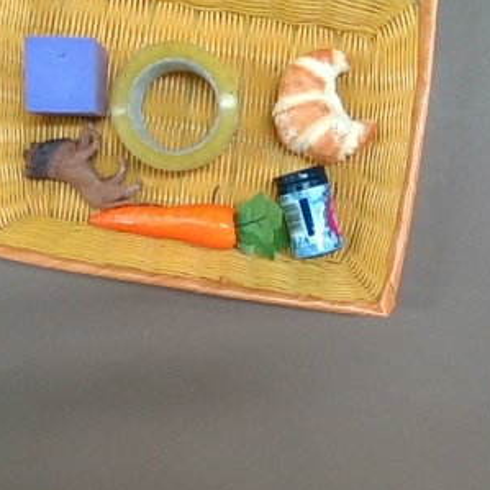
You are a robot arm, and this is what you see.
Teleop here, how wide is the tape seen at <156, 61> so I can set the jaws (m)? 0.114 metres
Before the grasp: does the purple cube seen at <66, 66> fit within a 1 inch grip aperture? nope
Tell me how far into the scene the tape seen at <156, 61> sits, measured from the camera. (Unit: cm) 54.9 centimetres
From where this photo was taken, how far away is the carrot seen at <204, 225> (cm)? 58.8 centimetres
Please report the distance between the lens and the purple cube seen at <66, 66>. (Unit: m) 0.538 metres
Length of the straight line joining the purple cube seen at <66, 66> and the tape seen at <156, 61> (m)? 0.076 metres
